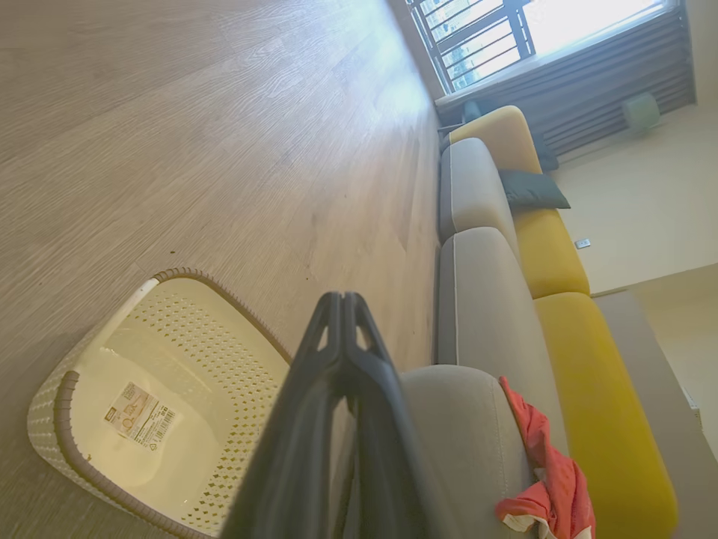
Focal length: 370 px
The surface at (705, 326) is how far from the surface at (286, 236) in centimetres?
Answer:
Approx. 297 centimetres.
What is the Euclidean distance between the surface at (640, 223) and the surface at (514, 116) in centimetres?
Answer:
Approx. 127 centimetres.
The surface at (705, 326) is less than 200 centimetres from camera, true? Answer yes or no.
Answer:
No.
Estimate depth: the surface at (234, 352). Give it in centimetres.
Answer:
Approx. 52 centimetres.
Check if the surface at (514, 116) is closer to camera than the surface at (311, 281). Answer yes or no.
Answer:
No.
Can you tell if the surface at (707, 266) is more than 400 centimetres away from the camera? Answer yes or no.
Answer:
No.
